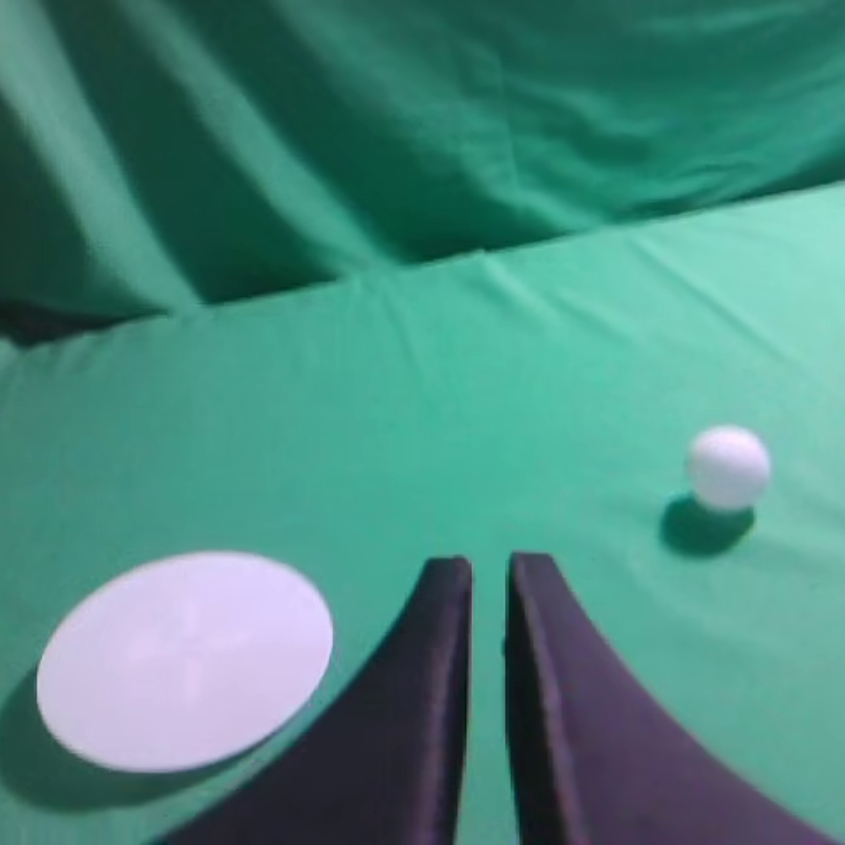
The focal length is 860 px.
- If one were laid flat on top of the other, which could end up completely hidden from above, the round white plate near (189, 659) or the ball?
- The ball.
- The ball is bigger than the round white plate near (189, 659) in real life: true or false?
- False.
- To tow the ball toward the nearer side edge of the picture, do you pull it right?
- Yes.
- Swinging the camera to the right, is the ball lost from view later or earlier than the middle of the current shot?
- Later.
